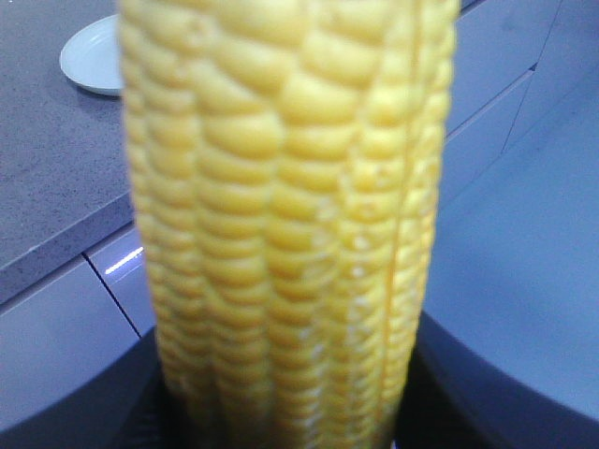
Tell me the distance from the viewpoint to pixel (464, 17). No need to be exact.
Estimated at 0.89 meters.

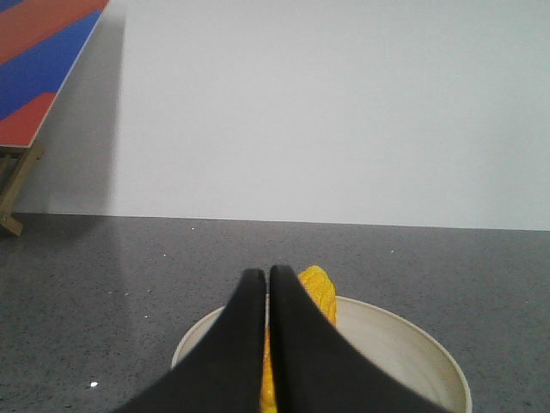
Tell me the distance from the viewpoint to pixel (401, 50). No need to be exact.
Estimated at 0.62 meters.

